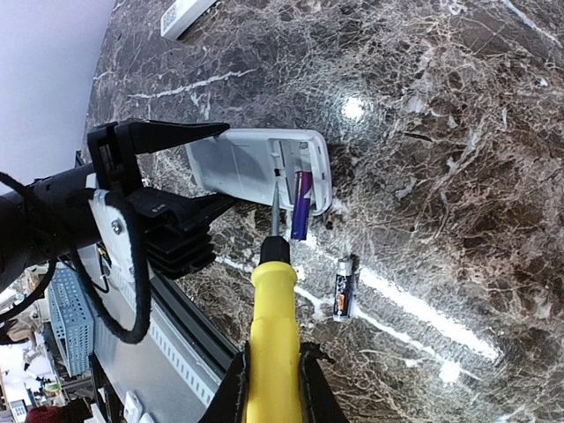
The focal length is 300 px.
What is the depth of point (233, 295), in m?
0.265
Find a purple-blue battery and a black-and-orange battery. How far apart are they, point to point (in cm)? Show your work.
Purple-blue battery: at (304, 178), depth ~ 18.5 cm
Black-and-orange battery: at (345, 279), depth ~ 18.3 cm
Difference in the image plane ~ 6.8 cm
Depth difference = 18.5 - 18.3 = 0.2 cm
Distance = sqrt(difference in the image plane**2 + depth difference**2) = sqrt(6.8**2 + 0.2**2) = 6.8 cm
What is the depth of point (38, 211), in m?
0.150
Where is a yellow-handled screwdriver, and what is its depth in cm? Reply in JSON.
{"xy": [273, 403], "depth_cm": 6.8}
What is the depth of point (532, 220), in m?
0.115
